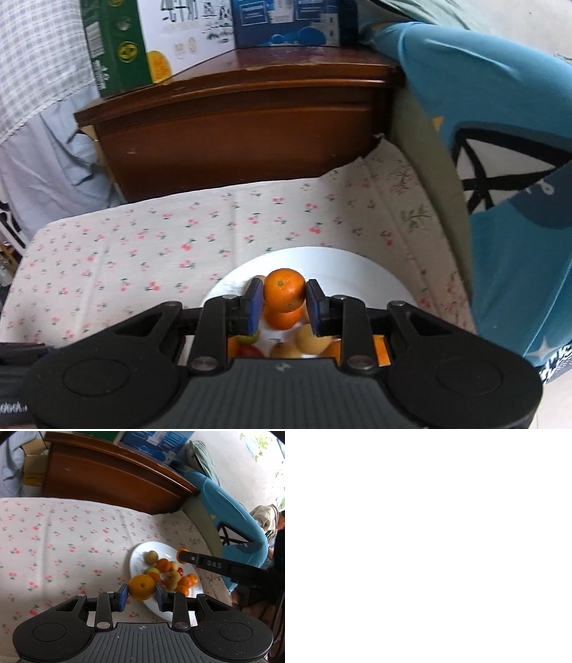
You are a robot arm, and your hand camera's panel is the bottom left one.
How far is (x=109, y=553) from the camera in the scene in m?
0.255

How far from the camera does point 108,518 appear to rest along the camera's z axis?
31.3cm

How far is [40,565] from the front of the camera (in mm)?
164

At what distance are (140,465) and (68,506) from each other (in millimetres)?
203

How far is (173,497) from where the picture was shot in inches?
15.89

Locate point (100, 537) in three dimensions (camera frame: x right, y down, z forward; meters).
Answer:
(-0.089, -0.036, 0.266)

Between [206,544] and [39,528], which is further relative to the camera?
[206,544]

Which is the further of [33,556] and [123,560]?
[123,560]

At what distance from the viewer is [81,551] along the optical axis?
0.222m

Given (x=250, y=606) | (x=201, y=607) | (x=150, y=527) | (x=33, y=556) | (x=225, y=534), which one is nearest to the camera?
(x=201, y=607)

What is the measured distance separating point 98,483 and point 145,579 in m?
0.303

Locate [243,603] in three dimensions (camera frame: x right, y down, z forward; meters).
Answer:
(0.141, 0.069, 0.140)

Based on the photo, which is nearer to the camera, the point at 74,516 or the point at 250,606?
the point at 250,606

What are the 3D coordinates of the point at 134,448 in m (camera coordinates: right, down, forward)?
(-0.033, -0.441, 0.423)

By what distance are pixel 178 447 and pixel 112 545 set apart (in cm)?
48.1

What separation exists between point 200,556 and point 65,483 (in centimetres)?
36.7

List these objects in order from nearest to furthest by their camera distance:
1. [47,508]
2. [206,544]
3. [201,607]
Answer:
[201,607] → [47,508] → [206,544]

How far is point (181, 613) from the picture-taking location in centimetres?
7.1

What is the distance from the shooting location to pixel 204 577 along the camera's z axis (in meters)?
0.330

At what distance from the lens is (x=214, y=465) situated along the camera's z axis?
63.9cm

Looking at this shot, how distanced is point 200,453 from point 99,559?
1.640 feet

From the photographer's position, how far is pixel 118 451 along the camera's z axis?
0.794 ft

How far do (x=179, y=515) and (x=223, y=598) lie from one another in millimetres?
292
